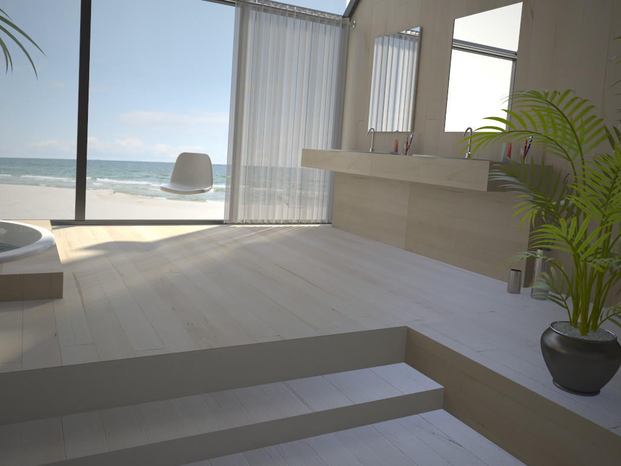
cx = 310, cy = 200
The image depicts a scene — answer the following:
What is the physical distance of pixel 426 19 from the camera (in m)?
4.44

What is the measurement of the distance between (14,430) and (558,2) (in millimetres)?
3550

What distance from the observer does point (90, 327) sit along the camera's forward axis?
7.08ft

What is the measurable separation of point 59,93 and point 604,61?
525 inches

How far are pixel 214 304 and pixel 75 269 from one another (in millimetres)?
1002

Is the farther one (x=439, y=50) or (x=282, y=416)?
(x=439, y=50)

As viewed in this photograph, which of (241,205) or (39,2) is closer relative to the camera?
(241,205)

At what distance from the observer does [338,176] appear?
538cm

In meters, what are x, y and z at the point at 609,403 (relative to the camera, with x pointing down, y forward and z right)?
(0.67, 1.78, 0.99)

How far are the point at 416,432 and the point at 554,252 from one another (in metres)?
1.80

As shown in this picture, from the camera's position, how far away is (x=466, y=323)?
2.55 metres

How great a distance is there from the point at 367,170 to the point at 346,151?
0.35 metres

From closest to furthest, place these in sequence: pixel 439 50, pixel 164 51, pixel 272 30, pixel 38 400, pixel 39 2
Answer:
pixel 38 400
pixel 439 50
pixel 272 30
pixel 39 2
pixel 164 51

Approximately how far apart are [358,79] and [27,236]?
3.30 m

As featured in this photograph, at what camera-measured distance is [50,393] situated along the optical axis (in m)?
1.77

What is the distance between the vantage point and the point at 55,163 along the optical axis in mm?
13692

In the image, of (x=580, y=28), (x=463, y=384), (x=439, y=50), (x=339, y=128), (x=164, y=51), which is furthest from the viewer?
(x=164, y=51)

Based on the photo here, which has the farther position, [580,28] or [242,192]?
[242,192]

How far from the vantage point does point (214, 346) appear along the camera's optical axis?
2049 mm

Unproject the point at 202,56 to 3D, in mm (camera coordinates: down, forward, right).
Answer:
(-3962, 14713, -2967)

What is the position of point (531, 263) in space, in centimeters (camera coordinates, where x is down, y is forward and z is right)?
(39, 338, 139)

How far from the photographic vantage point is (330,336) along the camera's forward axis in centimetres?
226

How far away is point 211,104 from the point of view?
48.9 ft
